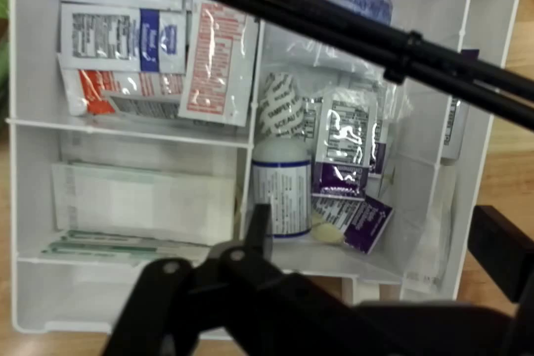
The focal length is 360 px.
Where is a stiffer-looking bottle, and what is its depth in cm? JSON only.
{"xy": [281, 198], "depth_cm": 20.1}
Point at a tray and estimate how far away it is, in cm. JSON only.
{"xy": [35, 198], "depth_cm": 19.4}
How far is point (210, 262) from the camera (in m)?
0.117
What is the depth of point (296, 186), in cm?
20.2
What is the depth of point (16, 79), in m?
0.171
